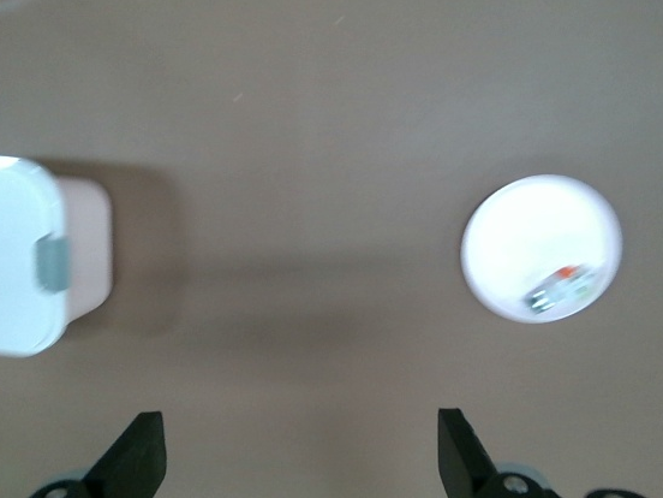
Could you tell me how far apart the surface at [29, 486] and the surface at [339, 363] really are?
about 23 inches
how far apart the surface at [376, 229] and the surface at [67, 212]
about 15 inches
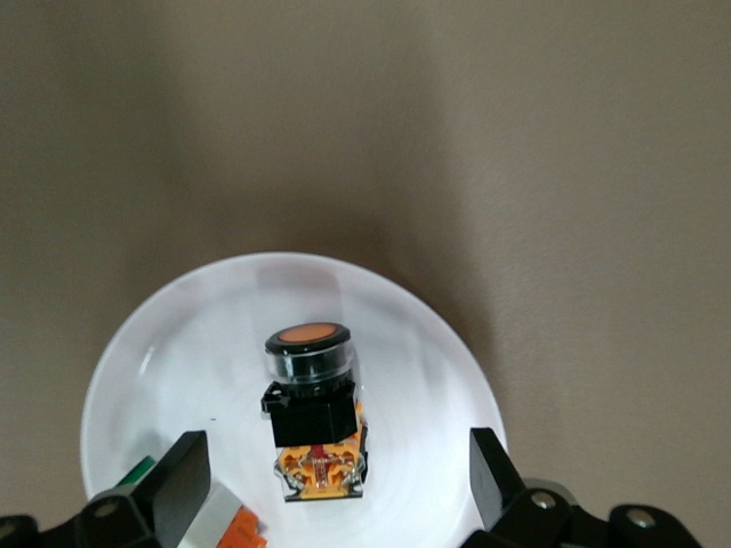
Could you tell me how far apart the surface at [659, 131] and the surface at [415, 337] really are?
about 5 inches
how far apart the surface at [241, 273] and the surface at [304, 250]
about 1 inch
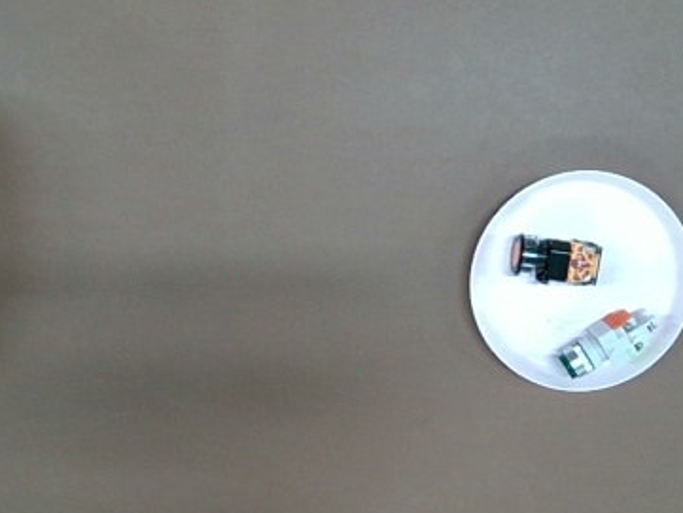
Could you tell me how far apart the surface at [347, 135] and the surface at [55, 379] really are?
about 13 inches
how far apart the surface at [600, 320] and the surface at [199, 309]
about 14 inches
